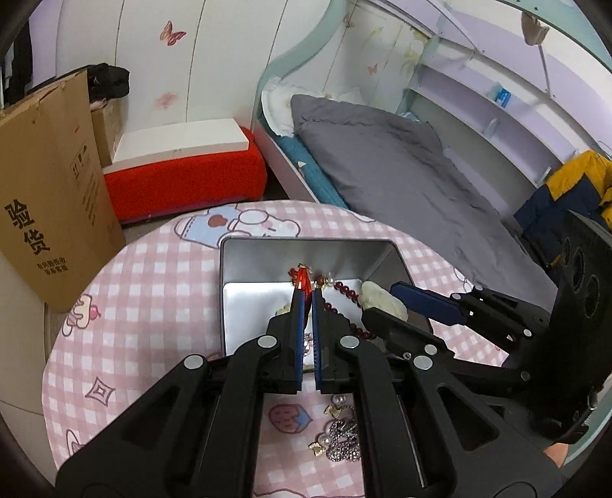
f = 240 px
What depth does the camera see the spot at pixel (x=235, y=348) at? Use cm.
16.3 cm
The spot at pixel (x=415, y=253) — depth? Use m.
0.300 m
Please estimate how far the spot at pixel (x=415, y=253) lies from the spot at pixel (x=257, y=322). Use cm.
22.7 cm
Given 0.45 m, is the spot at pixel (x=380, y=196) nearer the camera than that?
no
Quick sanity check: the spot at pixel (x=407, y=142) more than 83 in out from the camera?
no
